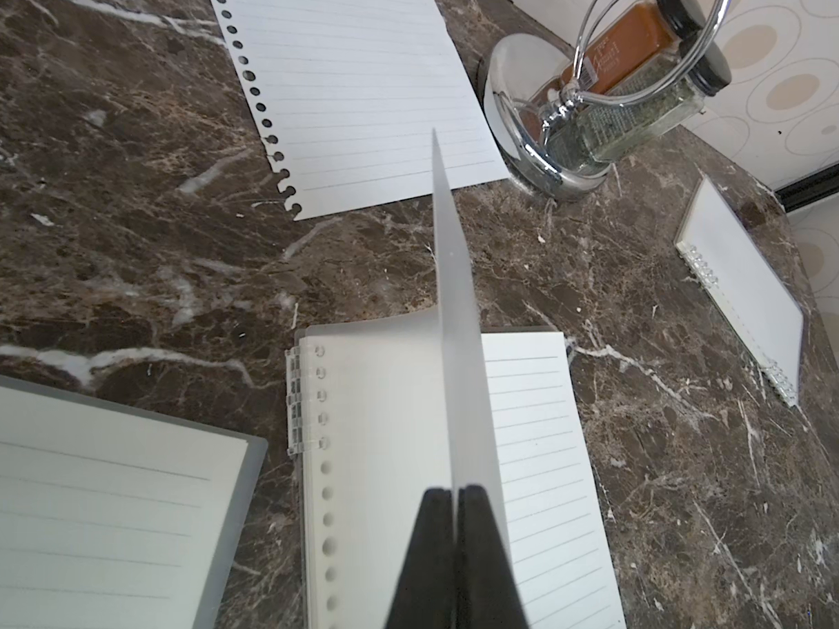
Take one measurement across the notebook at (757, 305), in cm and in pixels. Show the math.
Actual size ≈ 21.7 cm
Opposite edges: (688, 207), (799, 365)
Apparent size = √((799 - 688)² + (365 - 207)²) = 193 px
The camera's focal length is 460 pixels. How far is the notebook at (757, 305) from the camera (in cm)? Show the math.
Distance from the camera = focal length × actual size / apparent size = 460 × 21.7 / 193 = 51.7 cm
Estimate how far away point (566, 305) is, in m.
0.342
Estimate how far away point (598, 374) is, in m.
0.335
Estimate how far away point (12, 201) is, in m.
0.177
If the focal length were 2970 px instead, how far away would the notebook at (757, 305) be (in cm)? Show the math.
Distance from the camera = focal length × actual size / apparent size = 2970 × 21.7 / 193 = 333.9 cm
